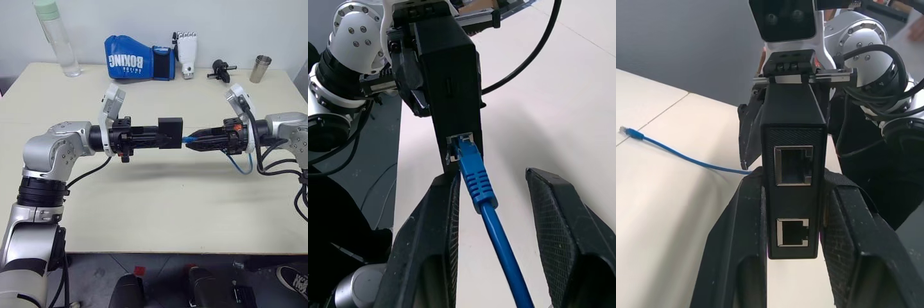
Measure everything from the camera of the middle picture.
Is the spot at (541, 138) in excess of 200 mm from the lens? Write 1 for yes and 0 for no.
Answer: 1
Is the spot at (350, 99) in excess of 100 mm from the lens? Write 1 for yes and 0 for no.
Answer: 1
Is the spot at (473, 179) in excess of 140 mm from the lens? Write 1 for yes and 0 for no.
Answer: 0
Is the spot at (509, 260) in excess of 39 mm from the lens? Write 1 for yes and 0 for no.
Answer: 1
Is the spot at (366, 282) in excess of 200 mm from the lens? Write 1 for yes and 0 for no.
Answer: 1
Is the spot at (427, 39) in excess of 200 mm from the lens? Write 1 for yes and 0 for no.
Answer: 0
